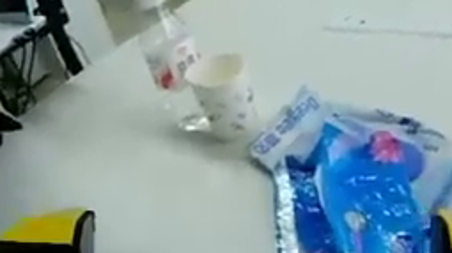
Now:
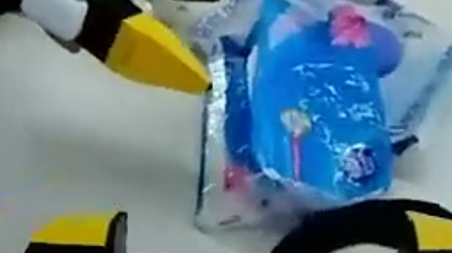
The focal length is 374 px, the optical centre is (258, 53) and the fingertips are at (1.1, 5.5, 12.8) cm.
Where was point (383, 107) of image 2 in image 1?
[415, 205]
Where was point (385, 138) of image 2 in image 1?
[419, 227]
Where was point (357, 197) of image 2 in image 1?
out of view
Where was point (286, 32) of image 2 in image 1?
[339, 153]
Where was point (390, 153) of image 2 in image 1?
[424, 236]
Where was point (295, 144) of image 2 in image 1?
[357, 236]
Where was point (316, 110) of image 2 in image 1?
[368, 211]
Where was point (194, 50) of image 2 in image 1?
[256, 164]
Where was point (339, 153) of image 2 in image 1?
[388, 240]
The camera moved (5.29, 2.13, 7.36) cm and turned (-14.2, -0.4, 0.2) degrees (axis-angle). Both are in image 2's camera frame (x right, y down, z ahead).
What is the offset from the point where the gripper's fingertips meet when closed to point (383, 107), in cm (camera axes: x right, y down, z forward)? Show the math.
Match in image 1: (415, 205)
Lens distortion: too large to triangulate
Estimated depth ≈ 18.7 cm
Right of the camera ≈ 6.6 cm
Down from the camera ≈ 2.8 cm
From the fingertips = (right, down, depth) - fingertips = (6.6, 2.8, 18.7) - (1.1, 5.5, 12.8) = (5.5, -2.7, 5.9) cm
Is that point where the fingertips would close? no
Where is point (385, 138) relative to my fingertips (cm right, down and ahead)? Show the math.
Match in image 1: (419, 227)
Lens distortion: too large to triangulate
Estimated depth ≈ 17.3 cm
Right of the camera ≈ 6.3 cm
Down from the camera ≈ 4.2 cm
From the fingertips = (right, down, depth) - fingertips = (6.3, 4.2, 17.3) - (1.1, 5.5, 12.8) = (5.2, -1.3, 4.5) cm
Is that point where the fingertips would close? no
